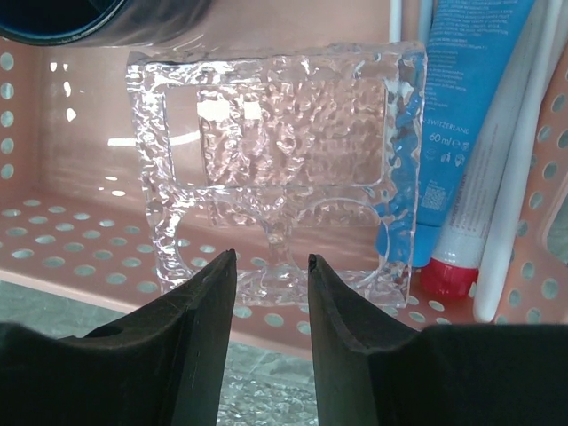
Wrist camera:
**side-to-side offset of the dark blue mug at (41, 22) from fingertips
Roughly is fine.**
From here, 9 cm left.

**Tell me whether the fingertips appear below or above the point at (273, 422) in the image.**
The fingertips appear above the point at (273, 422) in the image.

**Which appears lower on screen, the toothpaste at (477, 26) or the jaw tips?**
The jaw tips are lower in the image.

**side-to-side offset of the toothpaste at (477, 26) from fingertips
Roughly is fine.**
From here, 9 cm right.

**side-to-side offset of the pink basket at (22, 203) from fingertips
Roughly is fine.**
From here, 14 cm left.

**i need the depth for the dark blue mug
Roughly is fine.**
Close to 14 cm.

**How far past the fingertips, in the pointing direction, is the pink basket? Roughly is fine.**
Estimated 6 cm.

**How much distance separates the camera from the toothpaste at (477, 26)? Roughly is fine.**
It's about 17 cm away.

